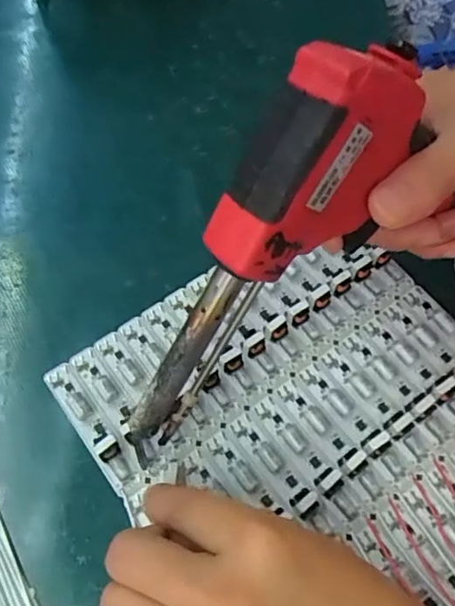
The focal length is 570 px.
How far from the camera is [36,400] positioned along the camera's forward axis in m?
0.284

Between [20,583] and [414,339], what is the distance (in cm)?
22.6

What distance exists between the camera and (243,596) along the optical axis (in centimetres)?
17.4

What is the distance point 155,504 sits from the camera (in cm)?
23.5

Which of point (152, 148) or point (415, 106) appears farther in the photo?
point (152, 148)

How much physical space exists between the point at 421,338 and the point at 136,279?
0.511 feet

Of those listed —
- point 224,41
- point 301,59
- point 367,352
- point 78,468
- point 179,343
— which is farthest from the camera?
point 224,41

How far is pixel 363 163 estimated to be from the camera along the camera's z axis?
208 millimetres

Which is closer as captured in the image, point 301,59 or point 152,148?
point 301,59

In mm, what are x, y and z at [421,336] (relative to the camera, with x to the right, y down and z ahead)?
(100, 17, 299)

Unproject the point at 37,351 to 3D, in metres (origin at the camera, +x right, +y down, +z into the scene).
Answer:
(-0.100, 0.025, 0.295)

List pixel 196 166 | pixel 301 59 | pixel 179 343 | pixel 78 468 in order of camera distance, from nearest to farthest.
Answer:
pixel 301 59, pixel 179 343, pixel 78 468, pixel 196 166

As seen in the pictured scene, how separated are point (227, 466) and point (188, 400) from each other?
4.3 centimetres

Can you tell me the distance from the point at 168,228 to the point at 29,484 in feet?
0.520

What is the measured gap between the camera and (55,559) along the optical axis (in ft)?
0.829

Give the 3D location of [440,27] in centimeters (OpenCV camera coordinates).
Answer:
(43.1, -55.8, 118.4)

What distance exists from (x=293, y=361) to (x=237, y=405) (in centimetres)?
3.8

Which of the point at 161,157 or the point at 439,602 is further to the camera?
the point at 161,157

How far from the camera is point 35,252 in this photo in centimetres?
32.1

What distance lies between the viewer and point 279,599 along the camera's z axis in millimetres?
175

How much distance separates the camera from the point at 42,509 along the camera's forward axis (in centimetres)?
26.1

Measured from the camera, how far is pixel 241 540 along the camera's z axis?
7.35 inches

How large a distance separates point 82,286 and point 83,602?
158mm
